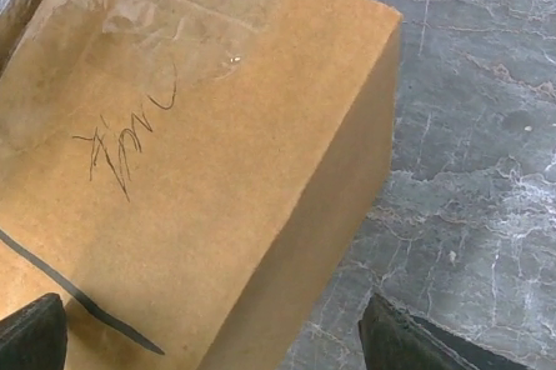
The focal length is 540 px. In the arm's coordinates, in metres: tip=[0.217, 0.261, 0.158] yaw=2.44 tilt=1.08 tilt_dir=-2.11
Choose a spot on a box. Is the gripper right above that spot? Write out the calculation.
Box: pixel (158, 190)
Going straight down, the gripper lands at: (213, 303)
Offset right in the picture: about -0.014 m
Offset up in the picture: about 0.031 m
Picture right, in the arm's axes = (cos(yaw), sin(yaw)) = (cos(2.44), sin(2.44)) = (-0.764, 0.645)
Picture up, in the arm's axes = (-sin(yaw), cos(yaw)) = (-0.645, -0.764)
Move = offset right * picture right + offset up * picture up = -0.014 * (-0.764, 0.645) + 0.031 * (-0.645, -0.764) = (-0.009, -0.033) m
Goal = tip + move = (0.217, 0.261) + (-0.009, -0.033) = (0.208, 0.228) m
Length of the move = sqrt((-0.009)^2 + (-0.033)^2) = 0.034 m
Lined up (within 0.02 m)? 0.034 >= 0.02, so no
